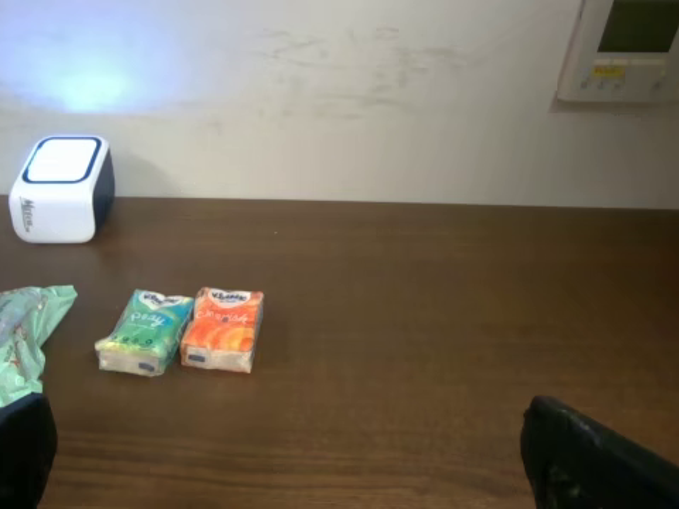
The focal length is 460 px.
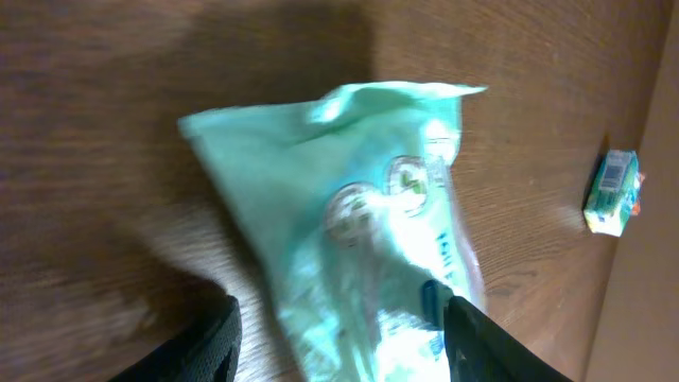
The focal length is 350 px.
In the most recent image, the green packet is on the right.
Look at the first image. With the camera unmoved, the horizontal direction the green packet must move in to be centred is right.
